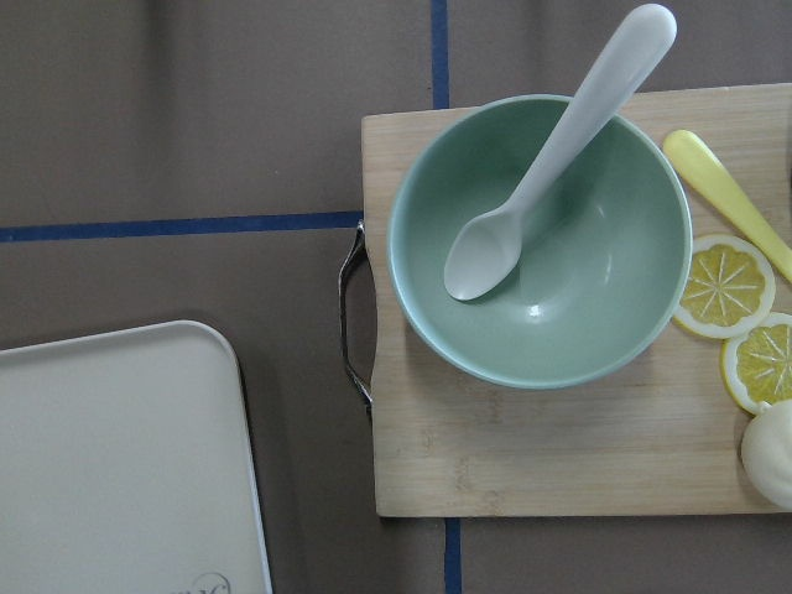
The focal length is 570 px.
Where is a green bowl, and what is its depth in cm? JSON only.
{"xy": [592, 291], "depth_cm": 29.3}
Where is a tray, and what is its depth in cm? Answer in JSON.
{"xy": [128, 485], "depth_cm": 36.2}
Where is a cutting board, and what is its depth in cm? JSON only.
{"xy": [636, 442], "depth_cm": 32.0}
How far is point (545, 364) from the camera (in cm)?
27.5
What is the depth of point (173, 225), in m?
0.368
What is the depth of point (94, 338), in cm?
36.5
